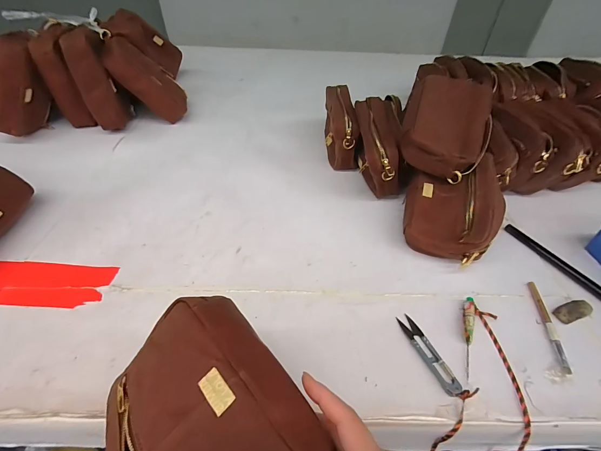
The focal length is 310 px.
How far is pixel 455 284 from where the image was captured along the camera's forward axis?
45.4cm

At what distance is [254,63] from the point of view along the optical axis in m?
1.074

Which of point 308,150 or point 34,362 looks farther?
point 308,150

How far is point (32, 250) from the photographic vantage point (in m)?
0.468

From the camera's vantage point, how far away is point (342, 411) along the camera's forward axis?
0.706 ft

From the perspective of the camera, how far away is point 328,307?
1.350 ft

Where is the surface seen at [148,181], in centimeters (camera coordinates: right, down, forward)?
(-30.1, -8.7, 61.1)

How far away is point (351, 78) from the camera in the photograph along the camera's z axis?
104.9cm

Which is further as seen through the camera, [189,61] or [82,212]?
[189,61]

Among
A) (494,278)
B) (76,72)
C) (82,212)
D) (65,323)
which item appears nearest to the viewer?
(65,323)

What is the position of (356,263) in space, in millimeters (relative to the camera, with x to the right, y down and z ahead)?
(86, 58, 471)

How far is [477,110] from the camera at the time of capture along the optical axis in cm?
53.4

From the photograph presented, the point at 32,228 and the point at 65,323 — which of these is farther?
the point at 32,228

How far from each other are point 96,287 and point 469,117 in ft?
2.077

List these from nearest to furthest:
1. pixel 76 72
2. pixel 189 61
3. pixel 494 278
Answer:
pixel 494 278 → pixel 76 72 → pixel 189 61

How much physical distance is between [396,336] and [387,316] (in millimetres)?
29

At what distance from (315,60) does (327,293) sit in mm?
924

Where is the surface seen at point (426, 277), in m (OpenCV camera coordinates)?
(0.186, 0.076, 0.455)

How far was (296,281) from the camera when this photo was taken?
0.438 meters

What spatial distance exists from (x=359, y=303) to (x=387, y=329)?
0.158 ft

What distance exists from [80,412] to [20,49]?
0.710 meters

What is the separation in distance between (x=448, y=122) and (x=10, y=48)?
84.5 cm

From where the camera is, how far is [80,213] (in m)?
0.519
